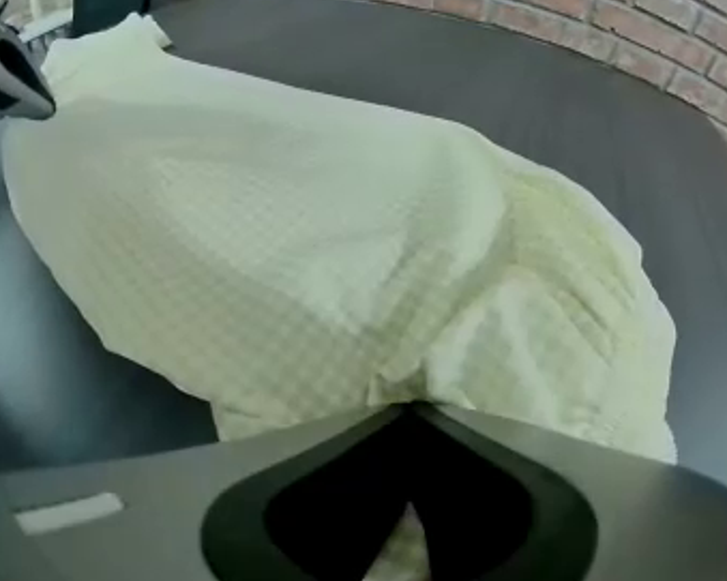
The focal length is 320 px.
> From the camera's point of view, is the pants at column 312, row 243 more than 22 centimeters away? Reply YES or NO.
NO
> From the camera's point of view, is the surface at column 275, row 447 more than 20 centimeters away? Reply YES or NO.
NO
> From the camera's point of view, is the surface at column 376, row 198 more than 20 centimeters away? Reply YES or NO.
NO
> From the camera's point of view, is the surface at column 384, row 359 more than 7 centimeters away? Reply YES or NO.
YES
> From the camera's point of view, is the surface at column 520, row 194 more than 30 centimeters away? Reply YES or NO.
NO
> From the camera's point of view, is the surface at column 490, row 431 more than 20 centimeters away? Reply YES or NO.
NO
